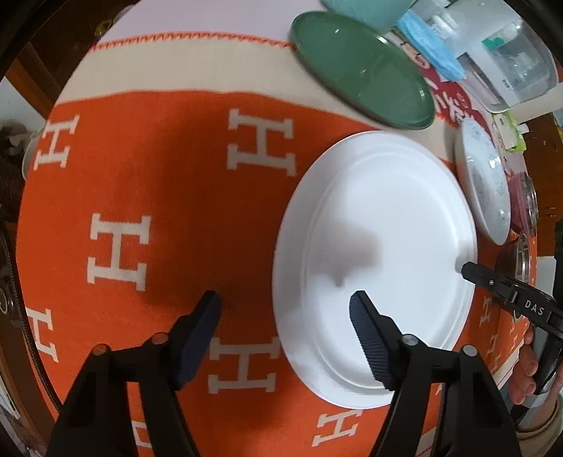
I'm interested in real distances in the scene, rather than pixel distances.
<question>The spot at pixel (x=372, y=140) and the spot at pixel (x=390, y=359): distance?</question>
<answer>5.6in.</answer>
<question>The spot at pixel (x=313, y=87) and the spot at pixel (x=283, y=288): distance?</question>
<answer>6.2in.</answer>
<question>The spot at pixel (x=336, y=89) and the spot at pixel (x=305, y=374): distance?</question>
<answer>8.2in.</answer>
<question>Could you check if the spot at pixel (x=305, y=374) is closer to the camera than 8in? Yes or no?</question>
<answer>Yes.</answer>
<question>Looking at this photo, what's the depth of the spot at pixel (x=390, y=359)?</question>
<answer>2.5in.</answer>
